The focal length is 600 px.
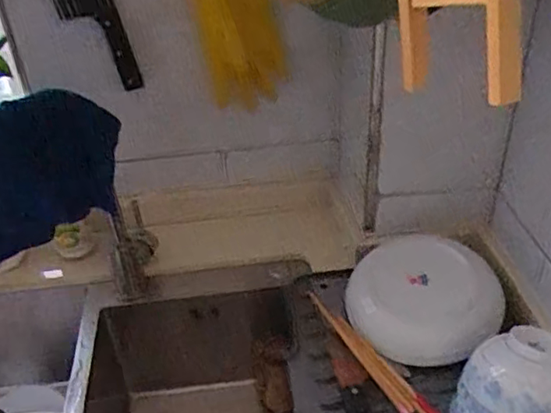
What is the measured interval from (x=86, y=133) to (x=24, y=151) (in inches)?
3.25

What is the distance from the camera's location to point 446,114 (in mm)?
777

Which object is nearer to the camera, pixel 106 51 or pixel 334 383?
pixel 334 383

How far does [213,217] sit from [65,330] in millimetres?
304

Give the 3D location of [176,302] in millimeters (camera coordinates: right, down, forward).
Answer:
(-148, 143, 884)

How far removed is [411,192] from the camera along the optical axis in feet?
2.77

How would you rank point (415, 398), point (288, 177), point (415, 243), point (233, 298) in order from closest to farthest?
point (415, 398) < point (415, 243) < point (233, 298) < point (288, 177)

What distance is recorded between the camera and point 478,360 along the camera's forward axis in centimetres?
63.6

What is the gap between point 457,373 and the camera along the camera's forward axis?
0.69 metres

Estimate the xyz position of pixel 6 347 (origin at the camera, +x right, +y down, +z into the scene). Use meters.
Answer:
(-0.442, 0.232, 0.967)

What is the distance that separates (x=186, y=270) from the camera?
0.93 meters

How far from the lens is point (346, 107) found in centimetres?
91.3

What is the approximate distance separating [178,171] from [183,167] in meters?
0.01

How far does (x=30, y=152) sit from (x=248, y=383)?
1.613 feet

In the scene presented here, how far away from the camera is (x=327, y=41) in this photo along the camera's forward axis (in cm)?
73.2

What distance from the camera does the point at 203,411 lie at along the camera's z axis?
968 mm

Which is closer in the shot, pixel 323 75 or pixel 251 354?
pixel 323 75

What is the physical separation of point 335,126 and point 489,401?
48.2 centimetres

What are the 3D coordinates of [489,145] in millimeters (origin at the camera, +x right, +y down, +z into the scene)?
(286, -82, 801)

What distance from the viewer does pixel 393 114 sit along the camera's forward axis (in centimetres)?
76.8

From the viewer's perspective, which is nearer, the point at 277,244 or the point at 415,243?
the point at 415,243

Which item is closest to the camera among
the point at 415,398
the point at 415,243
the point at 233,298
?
the point at 415,398

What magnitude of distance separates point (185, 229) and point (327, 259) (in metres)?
0.28
